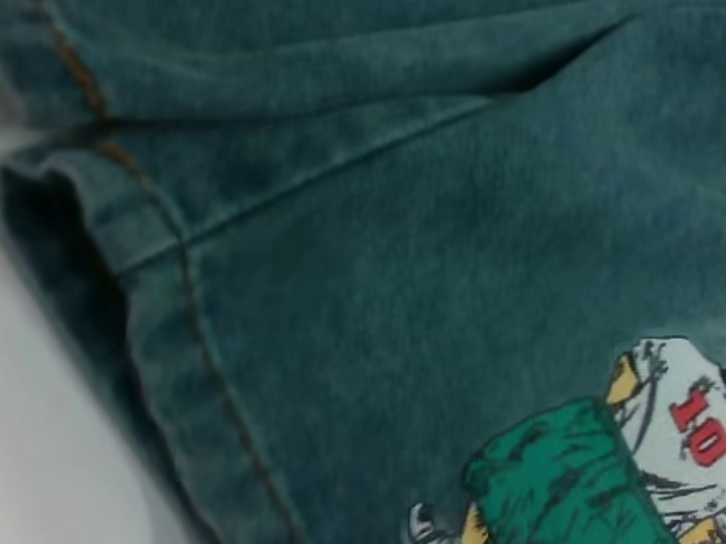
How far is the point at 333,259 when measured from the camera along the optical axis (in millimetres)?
221

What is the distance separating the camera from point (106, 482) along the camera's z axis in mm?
180

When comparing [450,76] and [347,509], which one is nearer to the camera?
[347,509]

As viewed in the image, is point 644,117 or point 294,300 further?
point 644,117

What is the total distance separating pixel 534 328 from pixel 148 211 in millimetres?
108

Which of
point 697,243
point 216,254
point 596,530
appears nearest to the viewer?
point 216,254

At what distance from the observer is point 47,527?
17.1 centimetres

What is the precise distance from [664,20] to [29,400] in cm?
21.3

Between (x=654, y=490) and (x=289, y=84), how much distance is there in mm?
145

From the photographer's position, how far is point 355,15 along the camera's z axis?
255 mm

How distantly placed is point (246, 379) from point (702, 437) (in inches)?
5.94

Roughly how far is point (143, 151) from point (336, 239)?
48 mm

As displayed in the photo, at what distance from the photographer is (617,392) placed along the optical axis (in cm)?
26.8

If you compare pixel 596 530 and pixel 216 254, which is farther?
pixel 596 530

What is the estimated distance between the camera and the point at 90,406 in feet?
0.600

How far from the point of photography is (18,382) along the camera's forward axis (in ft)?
0.578

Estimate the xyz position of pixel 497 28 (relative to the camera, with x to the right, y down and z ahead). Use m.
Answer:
(0.035, -0.063, 0.258)

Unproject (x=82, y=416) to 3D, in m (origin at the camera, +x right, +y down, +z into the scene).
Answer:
(-0.052, 0.027, 0.181)

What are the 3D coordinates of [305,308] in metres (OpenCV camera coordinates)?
(-0.012, 0.008, 0.212)

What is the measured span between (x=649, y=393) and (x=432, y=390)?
8.0 cm

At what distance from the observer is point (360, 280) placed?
22.4 centimetres

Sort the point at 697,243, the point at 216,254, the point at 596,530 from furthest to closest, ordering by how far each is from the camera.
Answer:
the point at 697,243 → the point at 596,530 → the point at 216,254

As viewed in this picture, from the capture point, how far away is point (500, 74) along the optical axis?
26.0cm
